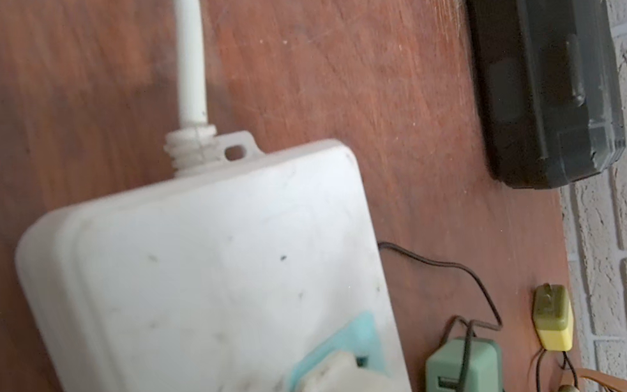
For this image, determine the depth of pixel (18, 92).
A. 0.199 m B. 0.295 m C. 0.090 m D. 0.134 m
C
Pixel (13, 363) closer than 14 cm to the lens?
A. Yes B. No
A
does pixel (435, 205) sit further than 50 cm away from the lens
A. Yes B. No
B
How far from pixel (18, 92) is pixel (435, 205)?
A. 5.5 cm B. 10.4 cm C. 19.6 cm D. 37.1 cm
C
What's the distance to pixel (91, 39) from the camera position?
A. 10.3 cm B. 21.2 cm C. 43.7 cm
A
